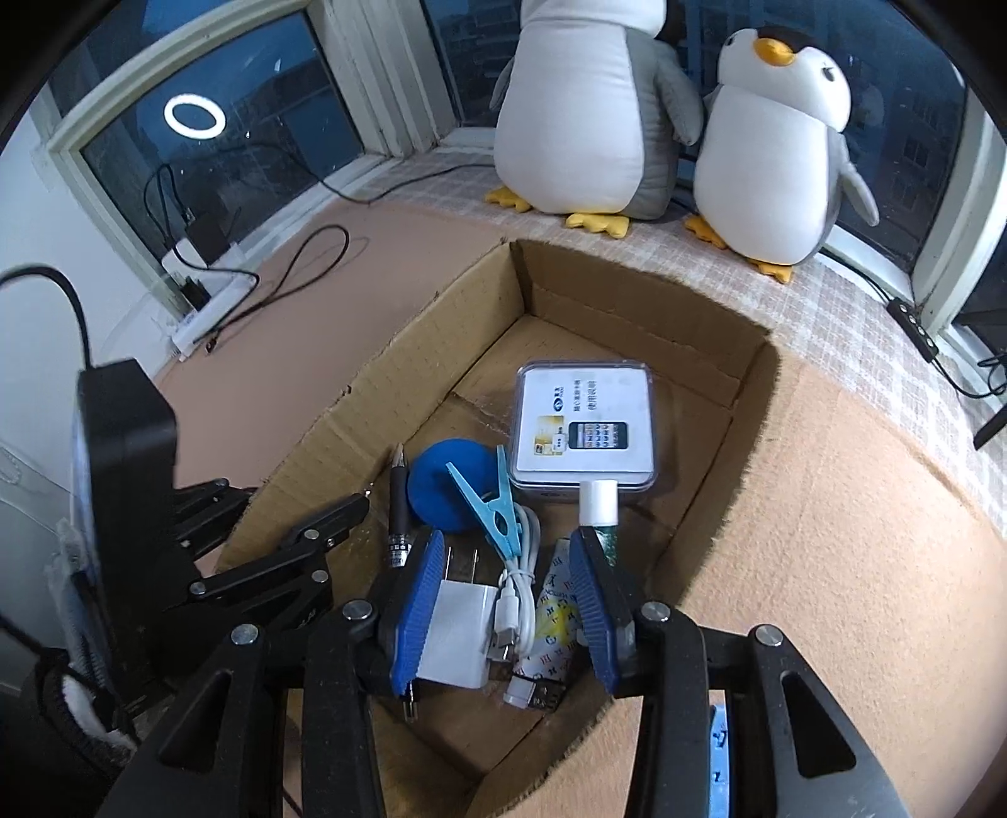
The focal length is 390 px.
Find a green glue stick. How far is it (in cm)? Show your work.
Position in the image: (599, 495)
Edge pixels: (578, 521), (617, 522)
Apparent size = √((617 − 578)² + (522 − 521)²) = 39 px
True size ≈ 1.6 cm
Distance from the camera = focal length × true size / apparent size = 390 × 1.6 / 39 = 16.0 cm
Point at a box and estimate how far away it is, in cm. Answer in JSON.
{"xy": [473, 754], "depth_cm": 14.0}
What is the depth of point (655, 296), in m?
0.185
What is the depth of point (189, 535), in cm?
13.4
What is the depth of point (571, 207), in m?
0.301
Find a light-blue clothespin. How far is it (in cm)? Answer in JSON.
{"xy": [508, 546], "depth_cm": 16.7}
